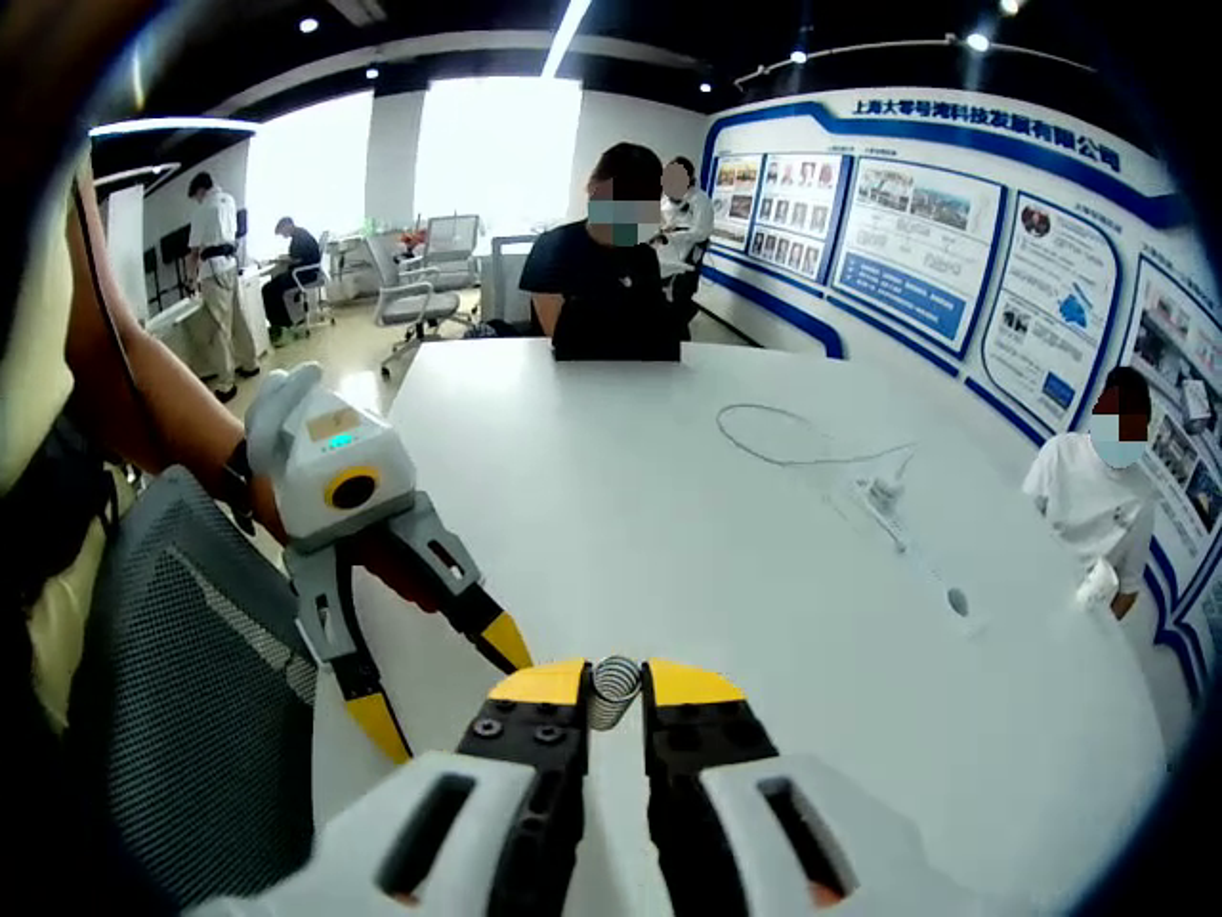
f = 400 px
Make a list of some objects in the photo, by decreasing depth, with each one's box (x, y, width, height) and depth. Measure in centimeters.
blue white wall poster: [710, 155, 52, 95]; 309.0 cm
gray office chair: [284, 231, 52, 98]; 276.2 cm
gray office chair: [399, 214, 80, 76]; 273.4 cm
blue white wall poster: [748, 153, 94, 128]; 251.3 cm
gray office chair: [367, 239, 103, 139]; 210.4 cm
gray office chair: [481, 235, 57, 90]; 125.2 cm

